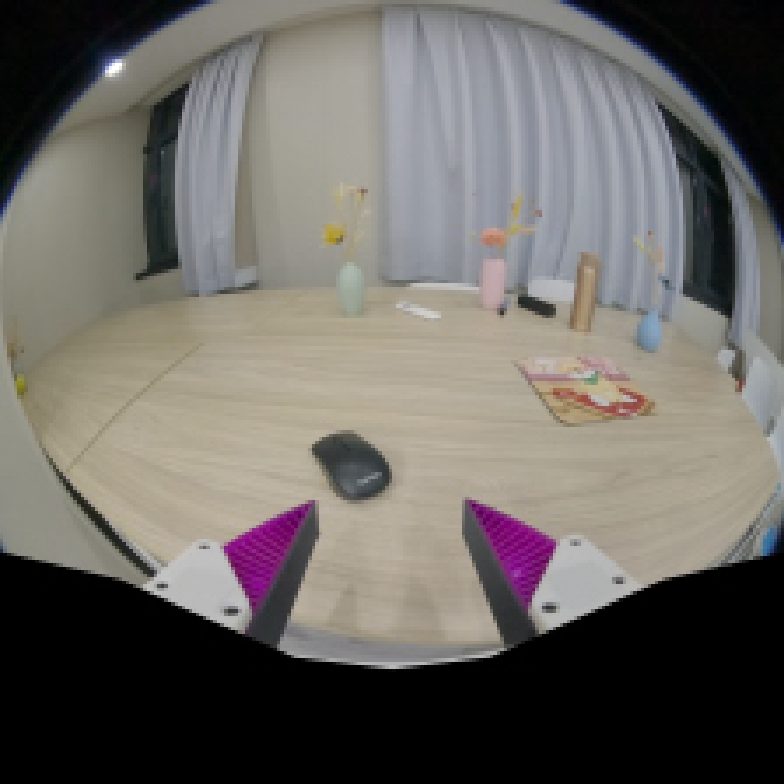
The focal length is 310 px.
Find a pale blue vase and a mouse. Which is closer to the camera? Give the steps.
Pale blue vase: pixel (348, 278), depth: about 69.6 cm
Mouse: pixel (355, 470), depth: about 28.8 cm
Depths: 28.8 < 69.6
Closer to the camera: mouse
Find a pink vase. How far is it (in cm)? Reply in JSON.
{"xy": [495, 271], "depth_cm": 74.0}
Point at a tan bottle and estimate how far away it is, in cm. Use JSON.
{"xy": [582, 306], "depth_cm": 66.4}
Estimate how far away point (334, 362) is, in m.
0.55
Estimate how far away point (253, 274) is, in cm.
138.7
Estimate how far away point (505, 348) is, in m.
0.60
